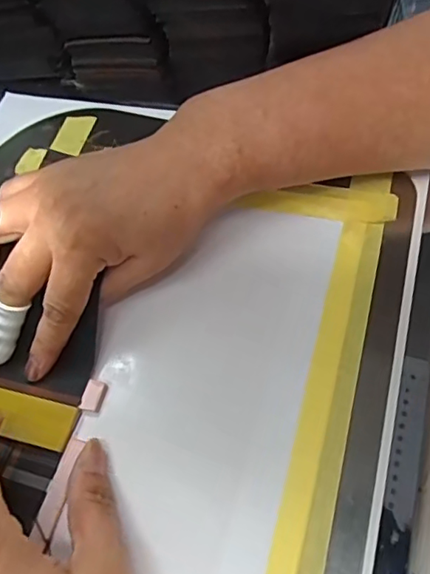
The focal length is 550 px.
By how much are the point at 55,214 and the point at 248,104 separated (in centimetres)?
11.5

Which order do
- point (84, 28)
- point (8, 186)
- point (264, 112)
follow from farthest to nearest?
1. point (84, 28)
2. point (8, 186)
3. point (264, 112)

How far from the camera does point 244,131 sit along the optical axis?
284 millimetres

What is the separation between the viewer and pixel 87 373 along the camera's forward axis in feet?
1.017

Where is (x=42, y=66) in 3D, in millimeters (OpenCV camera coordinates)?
(-136, -174, 430)

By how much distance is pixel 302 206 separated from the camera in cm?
33.6

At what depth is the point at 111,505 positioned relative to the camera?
265 mm

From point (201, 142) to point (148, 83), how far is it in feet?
0.522

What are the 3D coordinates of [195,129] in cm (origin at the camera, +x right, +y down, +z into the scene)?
(-1.0, -8.4, 28.9)

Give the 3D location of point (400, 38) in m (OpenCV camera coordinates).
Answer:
(0.099, -0.132, 0.278)

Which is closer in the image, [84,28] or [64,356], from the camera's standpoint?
[64,356]

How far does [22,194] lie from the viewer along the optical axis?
303mm

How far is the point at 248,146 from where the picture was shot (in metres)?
0.284

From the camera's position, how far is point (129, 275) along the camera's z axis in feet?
0.995

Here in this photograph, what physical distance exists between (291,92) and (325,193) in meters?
0.076

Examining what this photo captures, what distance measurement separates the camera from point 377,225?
1.055 feet

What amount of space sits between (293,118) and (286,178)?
0.033m

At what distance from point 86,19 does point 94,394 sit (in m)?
0.261

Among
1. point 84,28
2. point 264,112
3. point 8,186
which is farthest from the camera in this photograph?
point 84,28

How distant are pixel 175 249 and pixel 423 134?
14.9 centimetres

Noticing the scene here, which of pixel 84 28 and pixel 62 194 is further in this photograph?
pixel 84 28

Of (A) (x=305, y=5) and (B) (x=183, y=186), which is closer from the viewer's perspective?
(B) (x=183, y=186)

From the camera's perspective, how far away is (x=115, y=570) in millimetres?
245
